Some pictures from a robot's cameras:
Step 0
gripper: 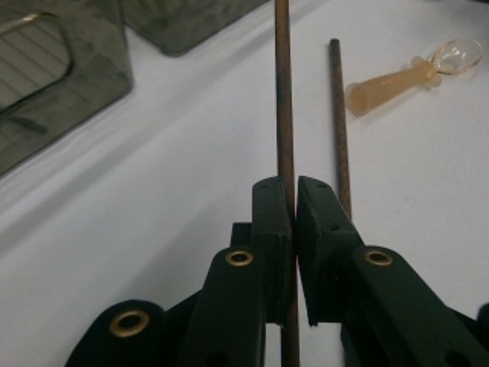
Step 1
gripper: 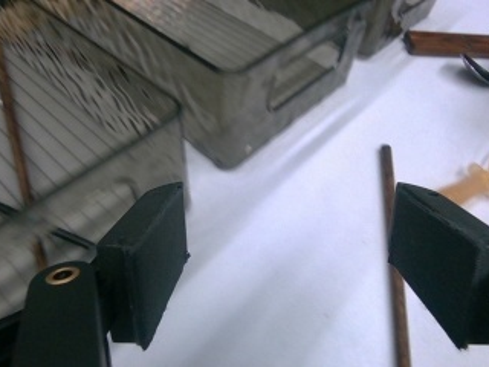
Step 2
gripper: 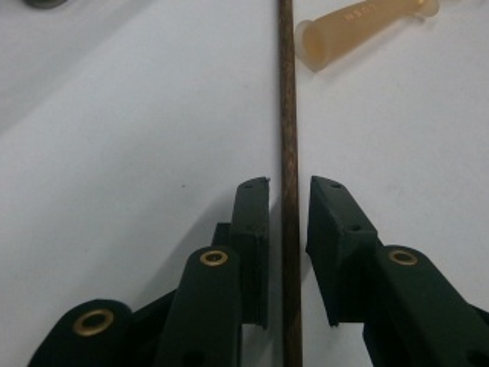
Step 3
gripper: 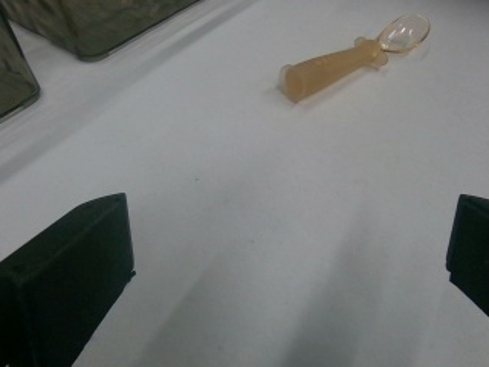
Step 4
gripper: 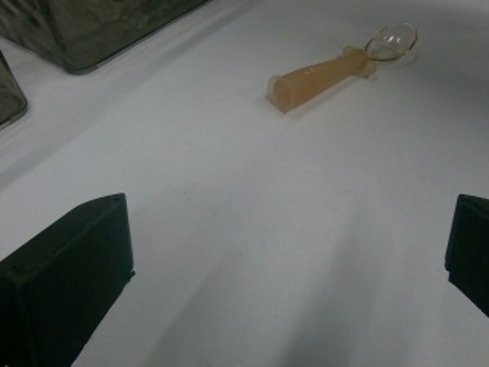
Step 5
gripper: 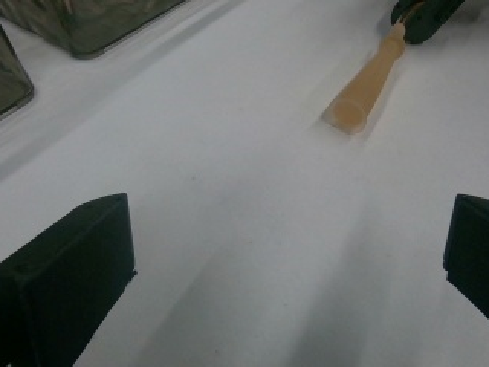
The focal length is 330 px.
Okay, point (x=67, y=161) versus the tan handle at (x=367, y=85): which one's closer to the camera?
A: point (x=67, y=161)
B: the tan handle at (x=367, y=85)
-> A
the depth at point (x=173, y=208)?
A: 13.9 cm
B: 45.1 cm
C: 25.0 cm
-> A
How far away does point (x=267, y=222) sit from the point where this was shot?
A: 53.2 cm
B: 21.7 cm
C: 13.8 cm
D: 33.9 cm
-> C
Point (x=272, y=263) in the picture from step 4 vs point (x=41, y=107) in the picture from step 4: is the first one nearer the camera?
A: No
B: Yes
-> B
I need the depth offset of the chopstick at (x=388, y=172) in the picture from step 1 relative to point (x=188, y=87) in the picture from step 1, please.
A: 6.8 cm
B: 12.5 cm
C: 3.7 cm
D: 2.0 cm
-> C
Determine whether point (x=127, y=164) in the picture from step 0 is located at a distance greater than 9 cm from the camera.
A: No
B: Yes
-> B
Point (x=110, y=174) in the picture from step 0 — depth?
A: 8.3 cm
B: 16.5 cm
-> B
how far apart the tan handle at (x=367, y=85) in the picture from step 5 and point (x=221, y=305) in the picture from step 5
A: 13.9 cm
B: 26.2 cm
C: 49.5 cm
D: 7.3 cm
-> A
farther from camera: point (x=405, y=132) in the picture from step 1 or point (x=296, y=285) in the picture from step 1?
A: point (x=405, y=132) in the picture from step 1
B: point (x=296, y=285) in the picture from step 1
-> A
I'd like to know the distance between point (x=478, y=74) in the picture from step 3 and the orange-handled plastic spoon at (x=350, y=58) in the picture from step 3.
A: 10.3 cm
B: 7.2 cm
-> A
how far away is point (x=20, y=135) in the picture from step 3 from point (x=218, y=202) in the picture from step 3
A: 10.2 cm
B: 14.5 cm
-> A
